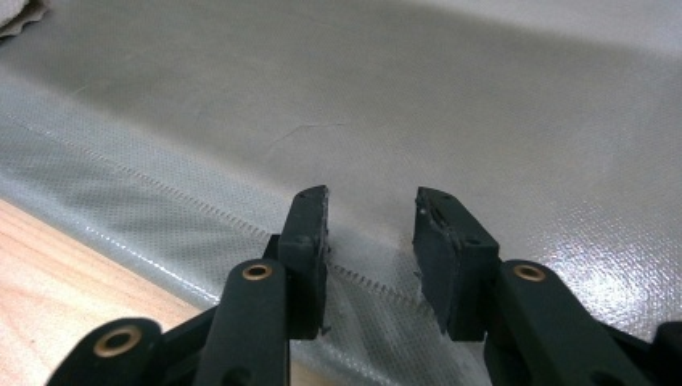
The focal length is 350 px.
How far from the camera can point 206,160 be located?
122mm

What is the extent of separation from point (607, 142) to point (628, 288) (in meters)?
0.068

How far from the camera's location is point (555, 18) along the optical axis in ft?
0.592

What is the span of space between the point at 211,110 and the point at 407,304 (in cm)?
10.8

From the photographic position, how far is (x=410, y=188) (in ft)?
0.356

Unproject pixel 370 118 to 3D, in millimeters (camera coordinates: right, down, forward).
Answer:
(12, -29, 136)

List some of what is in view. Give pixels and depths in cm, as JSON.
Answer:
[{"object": "grey sheet", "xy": [481, 103], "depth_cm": 14.6}]

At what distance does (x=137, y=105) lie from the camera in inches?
5.77

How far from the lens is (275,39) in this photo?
0.572 feet

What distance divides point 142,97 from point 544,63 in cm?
18.4

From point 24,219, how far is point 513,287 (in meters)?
0.155

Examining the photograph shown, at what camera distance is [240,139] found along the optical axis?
129 millimetres

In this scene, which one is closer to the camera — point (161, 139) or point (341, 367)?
point (341, 367)

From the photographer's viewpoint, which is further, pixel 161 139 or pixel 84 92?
pixel 84 92

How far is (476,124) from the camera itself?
5.15 inches

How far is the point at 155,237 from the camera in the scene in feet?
0.375

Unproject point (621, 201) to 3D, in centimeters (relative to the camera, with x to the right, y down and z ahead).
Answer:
(9.1, 0.3, 11.3)

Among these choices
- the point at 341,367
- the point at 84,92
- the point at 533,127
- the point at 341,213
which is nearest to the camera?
the point at 341,367
